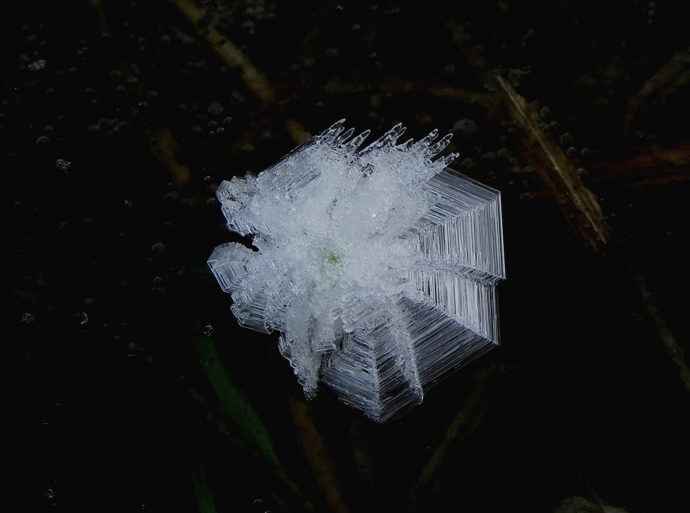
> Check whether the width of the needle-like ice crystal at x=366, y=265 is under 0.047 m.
yep
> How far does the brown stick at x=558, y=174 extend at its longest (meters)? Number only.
0.017
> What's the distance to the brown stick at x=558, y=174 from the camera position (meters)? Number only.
0.058
